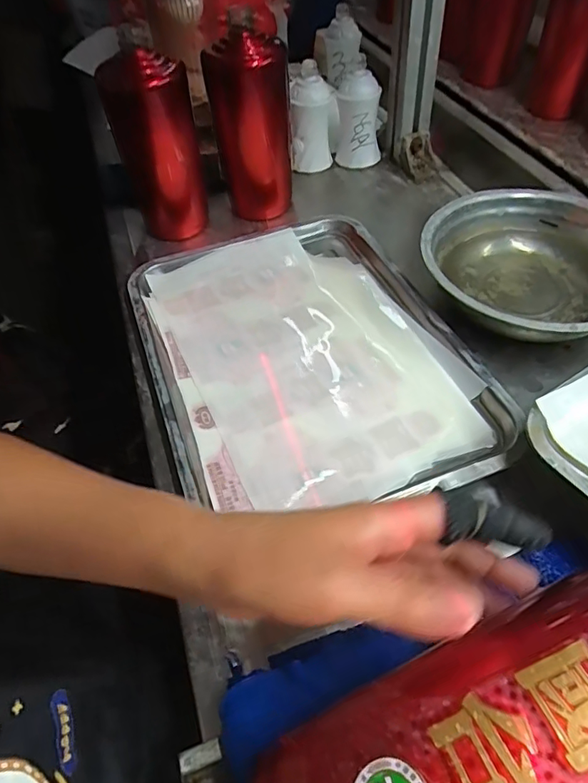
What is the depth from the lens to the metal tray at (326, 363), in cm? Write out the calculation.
Opposite edges: (180, 489), (517, 406)
Physical size across the line of sight ~ 31.0 cm
Size in pixels = sqrt((517 - 180)**2 + (489 - 406)**2) = 347 px
Focal length ~ 490 px
Distance from the camera = focal length * physical size / size in pixels = 490 * 31.0 / 347 = 43.8 cm
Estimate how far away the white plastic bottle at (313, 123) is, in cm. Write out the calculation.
Opposite edges: (311, 59), (311, 174)
Physical size across the line of sight ~ 14.8 cm
Size in pixels = 174 - 59 = 115 px
Distance from the camera = focal length * physical size / size in pixels = 490 * 14.8 / 115 = 63.1 cm
